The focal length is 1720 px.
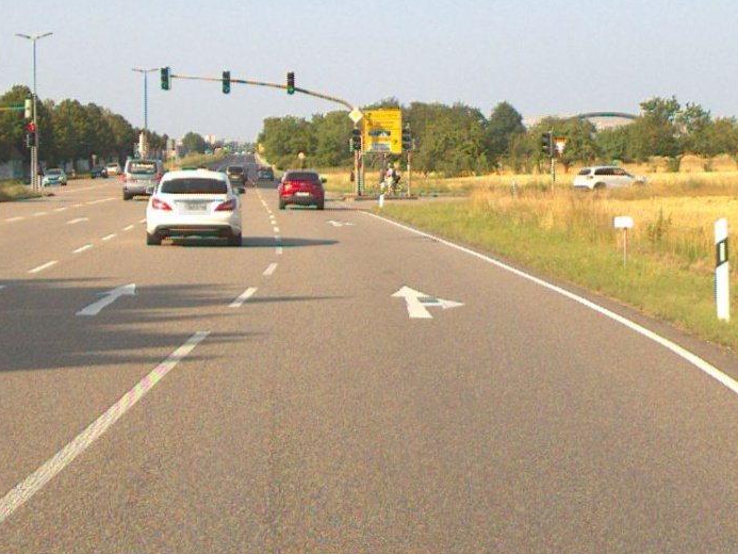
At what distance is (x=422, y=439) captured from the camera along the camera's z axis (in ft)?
32.6

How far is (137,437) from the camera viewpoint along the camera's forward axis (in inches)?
392

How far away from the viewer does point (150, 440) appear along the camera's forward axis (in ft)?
31.9

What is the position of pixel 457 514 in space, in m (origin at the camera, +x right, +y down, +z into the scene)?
(0.40, 1.01, 7.82)

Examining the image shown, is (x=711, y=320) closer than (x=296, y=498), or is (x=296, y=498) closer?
(x=296, y=498)

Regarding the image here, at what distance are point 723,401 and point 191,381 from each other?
12.4ft

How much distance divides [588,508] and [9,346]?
799 centimetres

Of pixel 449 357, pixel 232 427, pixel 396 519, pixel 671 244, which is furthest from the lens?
pixel 671 244

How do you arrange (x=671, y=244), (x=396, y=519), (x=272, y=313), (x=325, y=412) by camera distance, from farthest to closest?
(x=671, y=244), (x=272, y=313), (x=325, y=412), (x=396, y=519)

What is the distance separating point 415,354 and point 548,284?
9.26m

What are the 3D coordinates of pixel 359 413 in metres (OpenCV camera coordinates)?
(-0.06, 0.81, 10.86)

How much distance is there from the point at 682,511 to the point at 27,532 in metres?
2.92

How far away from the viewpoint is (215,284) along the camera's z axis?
75.4ft

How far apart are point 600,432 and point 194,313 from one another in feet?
28.7

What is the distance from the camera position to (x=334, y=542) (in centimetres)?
727

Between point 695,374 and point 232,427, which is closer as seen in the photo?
point 232,427

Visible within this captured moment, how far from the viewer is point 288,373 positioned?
42.8 feet

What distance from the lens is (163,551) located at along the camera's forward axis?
699cm

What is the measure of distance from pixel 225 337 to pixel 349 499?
7.83 metres

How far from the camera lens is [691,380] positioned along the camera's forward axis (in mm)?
12850

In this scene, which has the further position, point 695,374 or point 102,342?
point 102,342

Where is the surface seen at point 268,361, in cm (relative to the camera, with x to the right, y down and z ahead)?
(-80, 65, 1384)

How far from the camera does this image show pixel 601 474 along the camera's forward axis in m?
8.87
